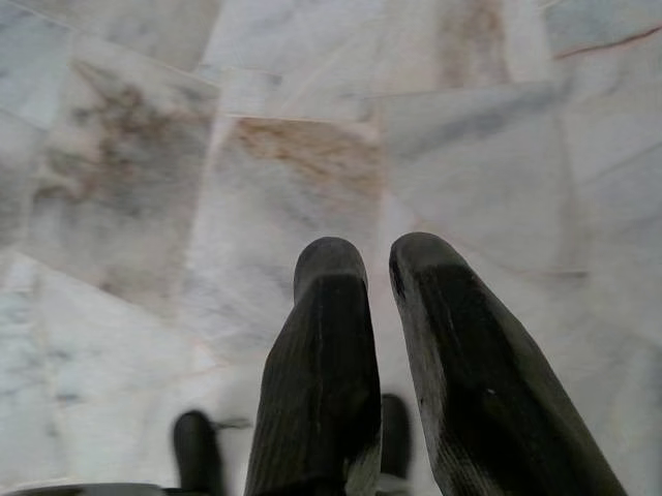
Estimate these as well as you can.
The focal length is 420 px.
Q: how about the spot at pixel x=627, y=74, is it farther than 20 inches from the camera
Yes or no?
A: Yes.
Q: Is the spot at pixel x=583, y=57 nearer the camera than the spot at pixel x=149, y=463 is? Yes or no?
A: No.
Q: How far away from the viewer does the spot at pixel x=64, y=373 sit?
A: ~27.0 inches.
Q: Tell me the distance from the viewpoint to the spot at pixel x=551, y=114.
A: ~29.5 inches.
